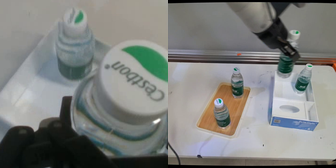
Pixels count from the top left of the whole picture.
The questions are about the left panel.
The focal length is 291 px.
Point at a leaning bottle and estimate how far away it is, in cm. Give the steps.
Pixel: (74, 48)
Edges: (55, 44), (94, 44)
Size in the image = 94 − 55 = 39 px
Physical size ≈ 6.0 cm
Depth = focal length × physical size / size in the image = 291 × 6.0 / 39 = 44.8 cm
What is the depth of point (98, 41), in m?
0.51
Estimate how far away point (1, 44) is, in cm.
60.2
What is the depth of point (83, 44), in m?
0.42
